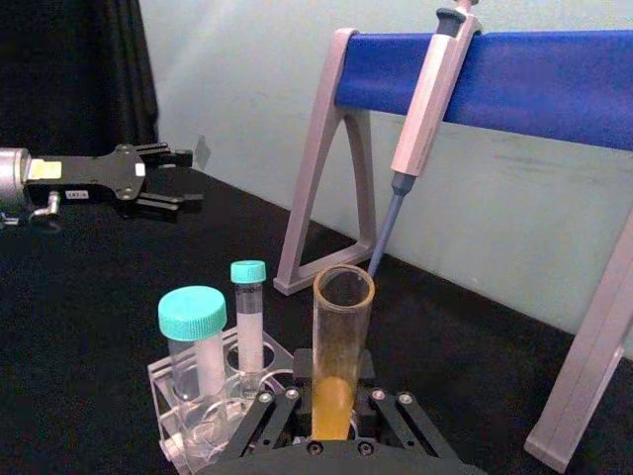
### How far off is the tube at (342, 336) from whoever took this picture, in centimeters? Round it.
11

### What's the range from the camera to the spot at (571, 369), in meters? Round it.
0.25

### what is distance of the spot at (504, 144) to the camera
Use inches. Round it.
16

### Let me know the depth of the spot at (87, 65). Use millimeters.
852

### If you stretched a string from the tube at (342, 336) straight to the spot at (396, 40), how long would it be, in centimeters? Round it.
30

